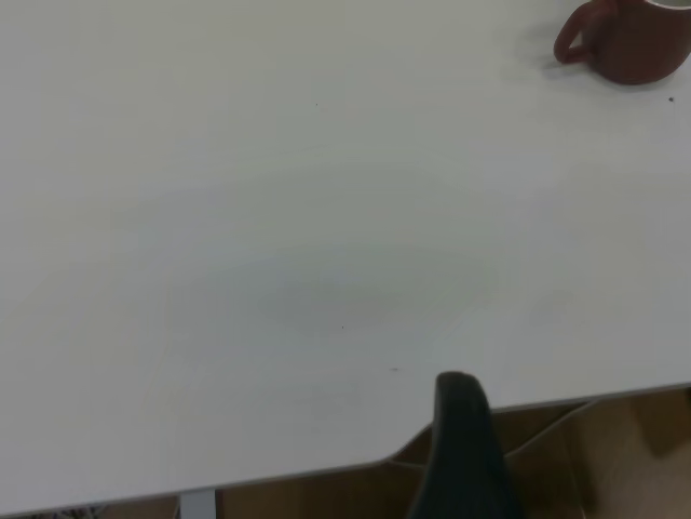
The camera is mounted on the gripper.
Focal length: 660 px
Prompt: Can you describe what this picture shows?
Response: A mostly bare white tabletop is seen from above, with a reddish-brown mug partly in view at the top right, a dark blurry shape at the bottom edge, and a brown floor beyond the table.

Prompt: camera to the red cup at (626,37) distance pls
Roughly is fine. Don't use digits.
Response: Fifty-four centimetres.

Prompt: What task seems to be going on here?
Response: The task isn't clear, as the gripper isn't holding anything that can be seen.

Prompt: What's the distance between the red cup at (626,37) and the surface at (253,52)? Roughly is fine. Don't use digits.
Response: Thirty-one centimetres.

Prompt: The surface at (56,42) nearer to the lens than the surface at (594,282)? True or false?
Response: False.

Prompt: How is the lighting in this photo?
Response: Dim and fairly even, with soft shadows.

